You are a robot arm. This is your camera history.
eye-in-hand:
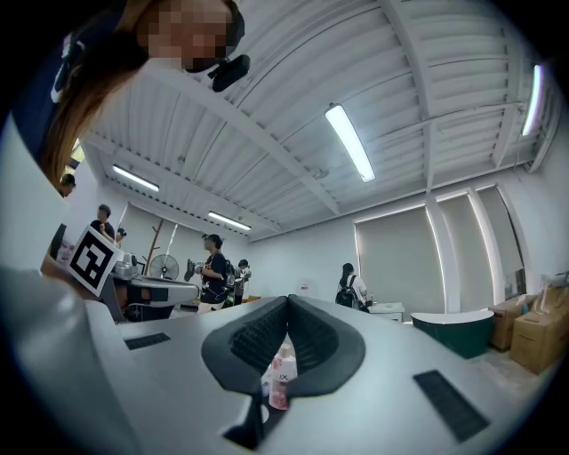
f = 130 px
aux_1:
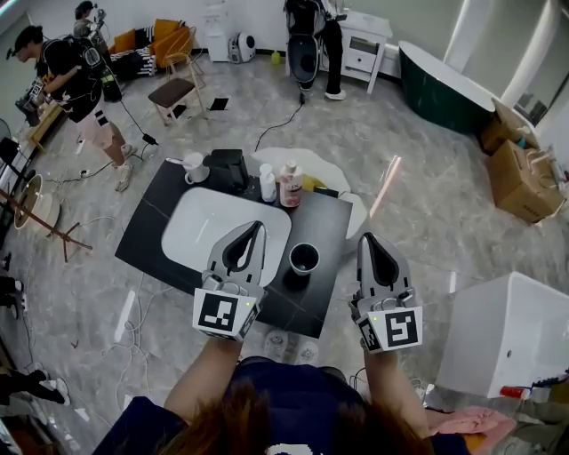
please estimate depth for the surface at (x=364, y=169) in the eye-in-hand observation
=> about 1.70 m
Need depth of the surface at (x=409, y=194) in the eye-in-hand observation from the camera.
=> about 2.24 m
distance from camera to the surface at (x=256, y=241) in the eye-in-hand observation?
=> about 5.73 m
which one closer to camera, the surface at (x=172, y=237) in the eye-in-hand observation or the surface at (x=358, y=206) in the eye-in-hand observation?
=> the surface at (x=358, y=206) in the eye-in-hand observation
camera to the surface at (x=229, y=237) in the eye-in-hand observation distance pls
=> about 5.42 m
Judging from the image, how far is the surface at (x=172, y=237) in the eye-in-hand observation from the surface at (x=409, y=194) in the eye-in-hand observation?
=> about 7.17 m
